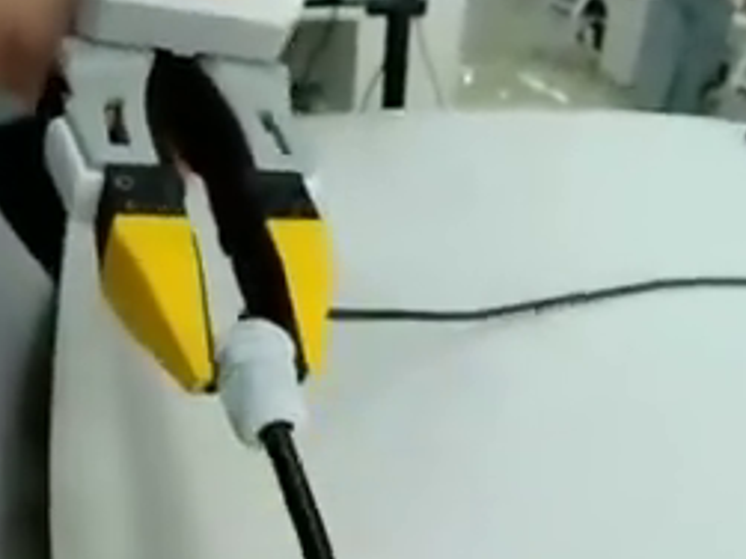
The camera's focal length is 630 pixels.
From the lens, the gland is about 14.5 centimetres away.
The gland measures 1.8 centimetres across.
